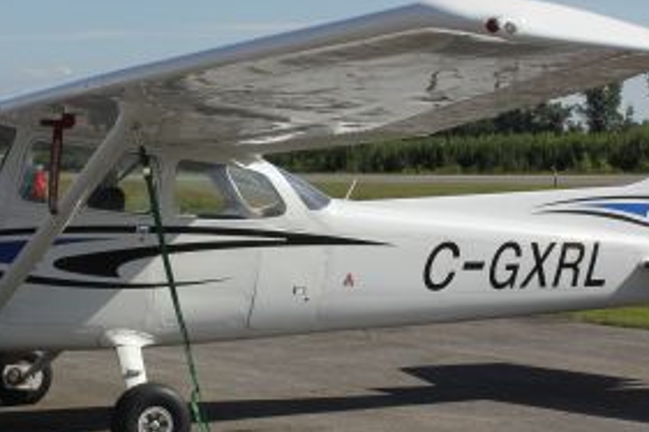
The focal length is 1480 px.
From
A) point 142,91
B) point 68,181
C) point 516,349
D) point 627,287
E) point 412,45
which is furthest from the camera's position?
point 516,349

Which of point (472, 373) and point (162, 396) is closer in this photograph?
point (162, 396)

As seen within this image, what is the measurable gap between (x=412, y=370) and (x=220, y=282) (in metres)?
3.56

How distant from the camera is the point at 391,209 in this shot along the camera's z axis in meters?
10.4

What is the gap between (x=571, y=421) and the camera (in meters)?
10.2

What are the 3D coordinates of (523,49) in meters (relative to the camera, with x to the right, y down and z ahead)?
(0.77, -0.64, 5.84)

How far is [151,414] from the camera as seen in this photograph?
8528 millimetres

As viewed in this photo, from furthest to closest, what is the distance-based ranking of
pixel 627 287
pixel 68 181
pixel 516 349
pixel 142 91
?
pixel 516 349 > pixel 627 287 > pixel 68 181 > pixel 142 91

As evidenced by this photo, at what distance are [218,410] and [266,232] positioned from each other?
1674 millimetres

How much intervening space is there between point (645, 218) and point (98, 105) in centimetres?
477

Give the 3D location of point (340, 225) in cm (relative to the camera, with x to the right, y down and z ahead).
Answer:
(11, 6, 996)

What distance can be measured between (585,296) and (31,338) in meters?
4.21

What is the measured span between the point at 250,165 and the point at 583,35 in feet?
15.0

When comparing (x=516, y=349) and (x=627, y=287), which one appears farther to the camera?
(x=516, y=349)

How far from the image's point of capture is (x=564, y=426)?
10.0 m

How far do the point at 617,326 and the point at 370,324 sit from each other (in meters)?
6.90

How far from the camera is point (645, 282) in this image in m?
11.2

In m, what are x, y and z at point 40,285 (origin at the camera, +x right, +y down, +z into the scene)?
(-1.73, 0.42, 8.96)

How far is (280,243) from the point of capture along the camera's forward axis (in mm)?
9713

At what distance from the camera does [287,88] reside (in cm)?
732

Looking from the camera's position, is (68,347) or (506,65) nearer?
(506,65)

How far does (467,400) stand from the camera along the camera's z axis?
11.1 metres

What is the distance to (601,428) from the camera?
9.97 metres
